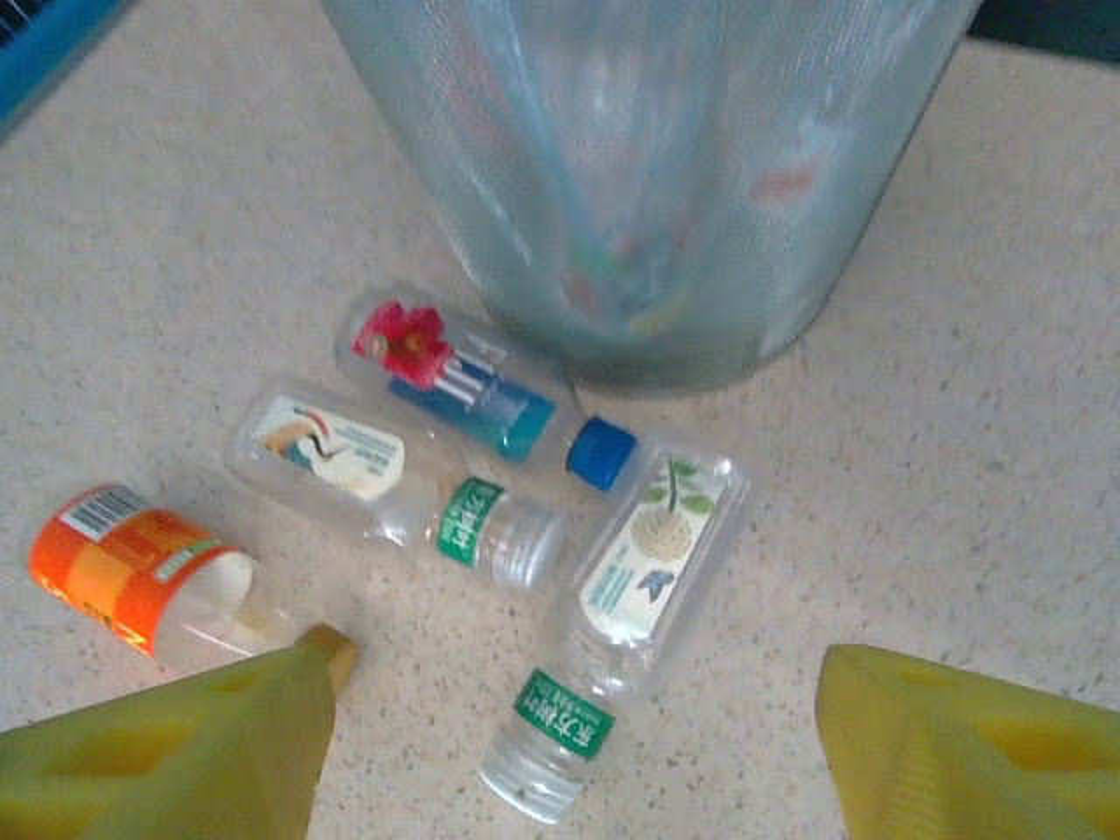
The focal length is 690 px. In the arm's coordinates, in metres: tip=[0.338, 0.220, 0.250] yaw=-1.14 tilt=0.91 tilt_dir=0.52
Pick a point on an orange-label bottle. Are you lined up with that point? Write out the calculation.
Orange-label bottle: at (132, 567)
Spot straight below the gripper: (630, 734)
Gap right in the image ≈ -0.214 m
Gap up in the image ≈ 0.065 m
Image right, in the arm's axes = (cos(yaw), sin(yaw)) = (cos(-1.14), sin(-1.14)) = (0.418, -0.909)
Image up, in the arm's axes = (-sin(yaw), cos(yaw)) = (0.909, 0.418)
Move = gap right × image right + gap up × image up = -0.214 × (0.418, -0.909) + 0.065 × (0.909, 0.418) = (-0.030, 0.222) m
Target = tip + move = (0.338, 0.220) + (-0.030, 0.222) = (0.308, 0.442) m
Length of the move = √((-0.030)² + 0.222²) = 0.224 m
Lined up (within 0.02 m)? 0.224 ≥ 0.02, so no
